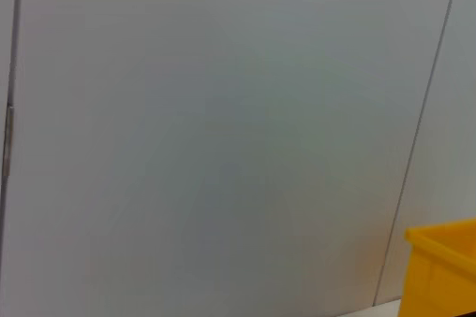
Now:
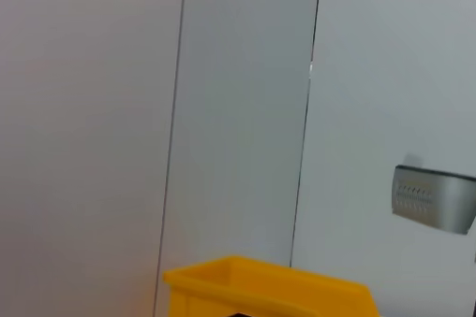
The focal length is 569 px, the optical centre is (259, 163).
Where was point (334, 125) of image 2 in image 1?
out of view
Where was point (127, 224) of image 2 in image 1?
[370, 169]
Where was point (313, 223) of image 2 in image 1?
out of view
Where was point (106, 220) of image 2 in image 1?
[350, 163]
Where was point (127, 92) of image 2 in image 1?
[393, 17]
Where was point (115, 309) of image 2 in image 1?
[346, 256]
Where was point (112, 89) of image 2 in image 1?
[378, 13]
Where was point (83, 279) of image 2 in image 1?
[320, 222]
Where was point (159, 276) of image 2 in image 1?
[394, 227]
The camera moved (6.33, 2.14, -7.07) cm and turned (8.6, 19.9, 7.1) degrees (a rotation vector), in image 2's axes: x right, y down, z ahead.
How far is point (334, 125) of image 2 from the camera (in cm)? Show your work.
Match in image 1: out of view, so can't triangulate
Depth ≈ 103.5 cm
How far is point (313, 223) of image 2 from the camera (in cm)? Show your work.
Match in image 1: out of view, so can't triangulate
Depth ≈ 105.3 cm
